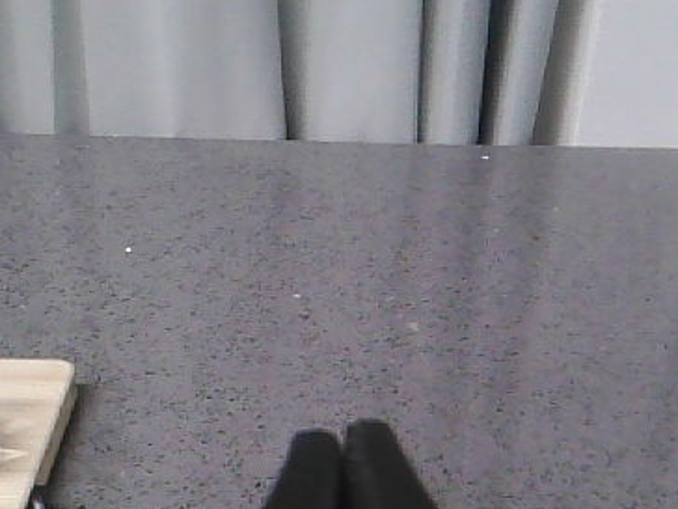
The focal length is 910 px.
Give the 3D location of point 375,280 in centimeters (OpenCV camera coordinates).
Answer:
(2.2, 1.6, 56.0)

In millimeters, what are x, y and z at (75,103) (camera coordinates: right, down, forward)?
(-217, -124, 754)

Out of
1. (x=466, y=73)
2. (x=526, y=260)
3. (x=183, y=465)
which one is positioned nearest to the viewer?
(x=183, y=465)

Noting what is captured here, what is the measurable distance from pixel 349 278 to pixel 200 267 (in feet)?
0.303

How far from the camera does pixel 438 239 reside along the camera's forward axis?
2.007 feet

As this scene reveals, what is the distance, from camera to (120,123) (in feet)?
2.481

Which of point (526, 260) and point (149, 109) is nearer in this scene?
point (526, 260)

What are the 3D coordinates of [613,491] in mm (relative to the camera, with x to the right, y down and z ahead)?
(122, 105, 408)

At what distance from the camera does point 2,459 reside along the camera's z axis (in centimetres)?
38.2

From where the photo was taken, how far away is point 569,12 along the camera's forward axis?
734mm

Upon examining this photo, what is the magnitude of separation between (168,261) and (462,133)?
0.308 m

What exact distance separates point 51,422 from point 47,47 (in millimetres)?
413

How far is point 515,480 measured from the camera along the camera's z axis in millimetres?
411

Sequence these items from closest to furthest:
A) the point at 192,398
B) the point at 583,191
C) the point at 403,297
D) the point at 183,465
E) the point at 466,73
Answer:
the point at 183,465
the point at 192,398
the point at 403,297
the point at 583,191
the point at 466,73

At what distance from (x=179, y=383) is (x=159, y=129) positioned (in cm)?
34.3

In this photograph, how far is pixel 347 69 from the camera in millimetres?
737

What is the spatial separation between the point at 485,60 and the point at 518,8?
53 millimetres

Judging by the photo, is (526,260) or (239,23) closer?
(526,260)

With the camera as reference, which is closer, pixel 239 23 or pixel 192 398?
pixel 192 398

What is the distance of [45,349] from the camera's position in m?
0.481

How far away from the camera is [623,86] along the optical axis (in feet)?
2.469

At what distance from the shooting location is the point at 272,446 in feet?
1.384

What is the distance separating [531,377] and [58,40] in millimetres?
469
